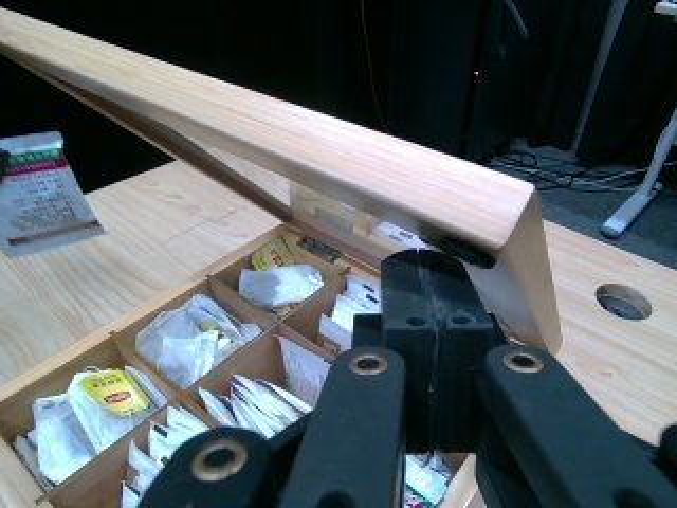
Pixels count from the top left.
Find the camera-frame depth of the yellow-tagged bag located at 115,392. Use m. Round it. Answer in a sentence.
Measured from the camera, the yellow-tagged bag located at 115,392 is 0.27 m away.
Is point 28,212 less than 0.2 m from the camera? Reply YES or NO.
NO
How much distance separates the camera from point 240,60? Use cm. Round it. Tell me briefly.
Point 240,60 lies at roughly 134 cm from the camera.
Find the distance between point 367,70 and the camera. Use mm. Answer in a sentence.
From the viewpoint of this photo, point 367,70 is 1725 mm away.
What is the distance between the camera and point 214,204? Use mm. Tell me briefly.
The range from the camera to point 214,204 is 544 mm.
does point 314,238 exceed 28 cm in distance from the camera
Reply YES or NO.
YES
